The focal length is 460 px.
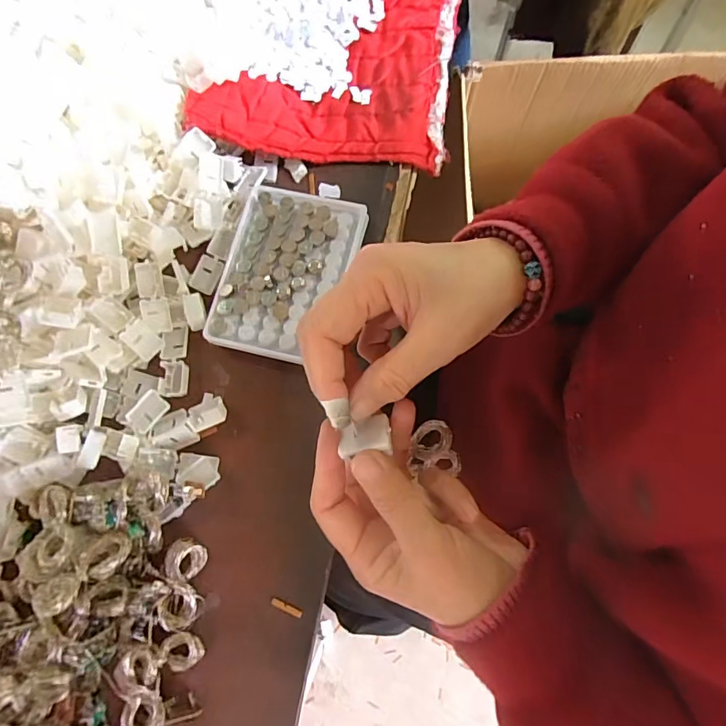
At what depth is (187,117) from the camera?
0.354 meters

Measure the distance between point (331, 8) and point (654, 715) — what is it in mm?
531

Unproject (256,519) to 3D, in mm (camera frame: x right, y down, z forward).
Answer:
(-75, 111, 327)

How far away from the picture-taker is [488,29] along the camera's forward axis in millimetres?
1246

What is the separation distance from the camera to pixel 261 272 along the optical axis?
0.348 metres

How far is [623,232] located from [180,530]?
337 mm

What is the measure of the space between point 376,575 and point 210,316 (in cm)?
21.7

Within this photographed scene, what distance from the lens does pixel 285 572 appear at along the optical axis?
318 millimetres

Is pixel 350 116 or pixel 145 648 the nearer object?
pixel 145 648

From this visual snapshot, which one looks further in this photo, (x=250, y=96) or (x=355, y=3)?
(x=355, y=3)

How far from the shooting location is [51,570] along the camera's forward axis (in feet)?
0.935

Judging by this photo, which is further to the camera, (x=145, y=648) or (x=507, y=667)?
(x=145, y=648)

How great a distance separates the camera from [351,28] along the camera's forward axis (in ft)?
1.329

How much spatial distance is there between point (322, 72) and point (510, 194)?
25.68 inches

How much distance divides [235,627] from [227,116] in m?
0.375

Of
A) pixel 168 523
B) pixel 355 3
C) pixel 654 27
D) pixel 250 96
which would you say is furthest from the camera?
pixel 654 27

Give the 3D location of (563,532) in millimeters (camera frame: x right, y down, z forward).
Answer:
(143, 121, 332)

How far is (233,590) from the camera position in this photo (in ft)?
1.045

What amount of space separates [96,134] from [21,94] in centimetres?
5.2

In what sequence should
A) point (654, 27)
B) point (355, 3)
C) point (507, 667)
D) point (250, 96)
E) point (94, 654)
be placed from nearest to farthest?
point (507, 667) → point (94, 654) → point (250, 96) → point (355, 3) → point (654, 27)

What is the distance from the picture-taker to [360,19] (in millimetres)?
406

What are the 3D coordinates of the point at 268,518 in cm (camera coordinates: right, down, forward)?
(-6.6, 11.0, 32.7)

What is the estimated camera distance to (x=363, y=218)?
35.8cm
